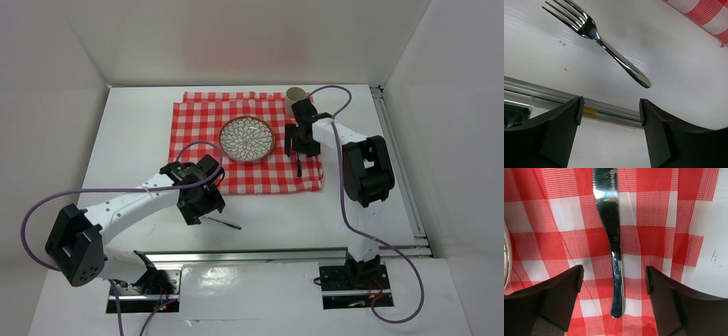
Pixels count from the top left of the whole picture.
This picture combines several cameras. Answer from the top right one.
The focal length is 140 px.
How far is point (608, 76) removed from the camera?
0.22m

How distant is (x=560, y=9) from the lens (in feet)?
0.51

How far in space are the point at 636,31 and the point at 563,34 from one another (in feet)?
0.31

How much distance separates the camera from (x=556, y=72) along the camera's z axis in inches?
8.13

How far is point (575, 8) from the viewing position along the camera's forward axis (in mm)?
155

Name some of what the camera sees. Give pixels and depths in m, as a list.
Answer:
- dinner table [672, 52]: 0.209 m

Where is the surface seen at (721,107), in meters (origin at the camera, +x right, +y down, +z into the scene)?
(0.247, 0.051, 0.318)

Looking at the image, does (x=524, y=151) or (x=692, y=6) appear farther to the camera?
(x=692, y=6)

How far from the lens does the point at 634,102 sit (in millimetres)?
270

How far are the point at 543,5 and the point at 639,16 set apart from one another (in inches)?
4.40

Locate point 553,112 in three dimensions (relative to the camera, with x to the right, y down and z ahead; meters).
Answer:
(-0.046, 0.020, 0.100)

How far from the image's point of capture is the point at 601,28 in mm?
174

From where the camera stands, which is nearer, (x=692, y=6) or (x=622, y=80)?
(x=692, y=6)

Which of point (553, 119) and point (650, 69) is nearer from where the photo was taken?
point (553, 119)

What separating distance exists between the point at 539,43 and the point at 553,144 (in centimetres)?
13.9

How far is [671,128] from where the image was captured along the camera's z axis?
7.1cm

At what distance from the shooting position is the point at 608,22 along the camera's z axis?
0.557 feet

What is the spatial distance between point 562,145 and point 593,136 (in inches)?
8.89
